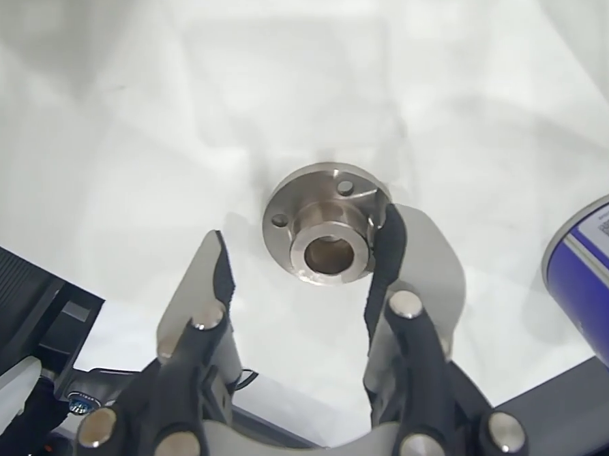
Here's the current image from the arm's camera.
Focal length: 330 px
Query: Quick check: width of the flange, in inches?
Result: 1.7 in
